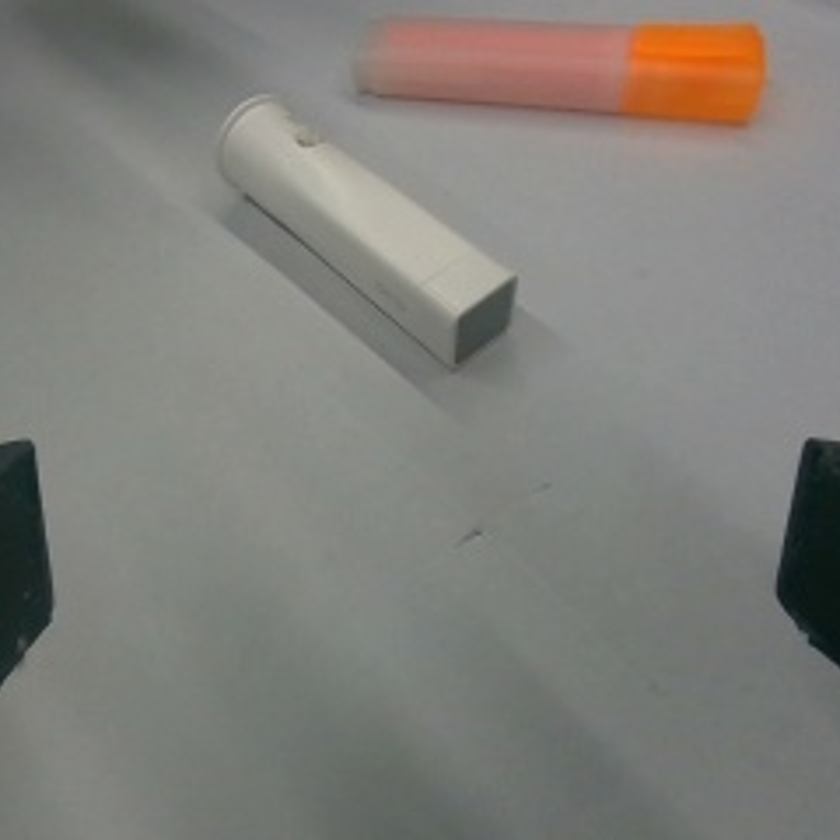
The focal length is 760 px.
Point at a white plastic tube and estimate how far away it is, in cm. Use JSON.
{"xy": [421, 271], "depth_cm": 16.6}
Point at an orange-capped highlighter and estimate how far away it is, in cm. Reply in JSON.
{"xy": [673, 71], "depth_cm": 20.6}
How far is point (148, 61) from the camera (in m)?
0.264
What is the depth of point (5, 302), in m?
0.205
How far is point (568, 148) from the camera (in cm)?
21.4
